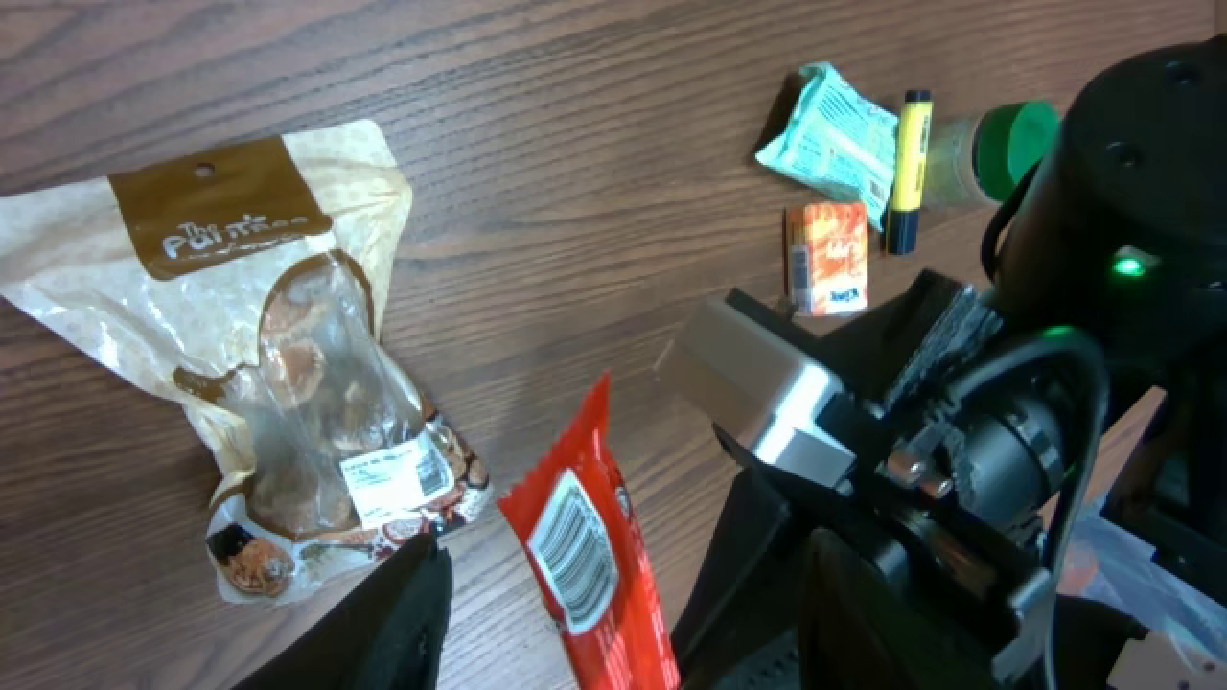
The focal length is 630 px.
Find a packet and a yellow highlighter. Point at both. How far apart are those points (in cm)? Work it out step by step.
Packet: at (198, 265), depth ≈ 24.2 cm
Yellow highlighter: at (917, 102), depth ≈ 43.2 cm
Difference across the image ≈ 39.9 cm
Depth difference = 43.2 − 24.2 = 19.0 cm
Straight-line distance = √(difference across the image² + depth difference²) = √(39.9² + 19.0²) = 44.2 cm
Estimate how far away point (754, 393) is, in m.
0.132
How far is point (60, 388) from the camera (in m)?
0.260
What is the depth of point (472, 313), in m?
0.336
